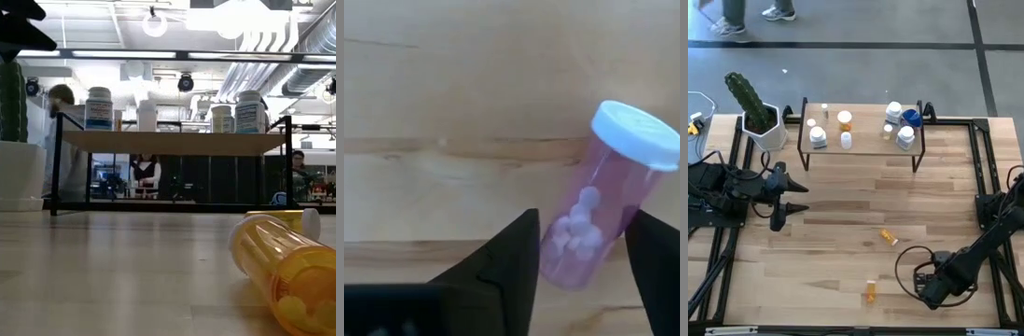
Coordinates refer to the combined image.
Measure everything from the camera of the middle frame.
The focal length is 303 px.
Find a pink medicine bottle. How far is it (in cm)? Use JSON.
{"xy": [601, 202], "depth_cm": 9.7}
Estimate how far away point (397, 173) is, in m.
0.106
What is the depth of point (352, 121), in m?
0.096
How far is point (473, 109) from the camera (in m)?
0.097
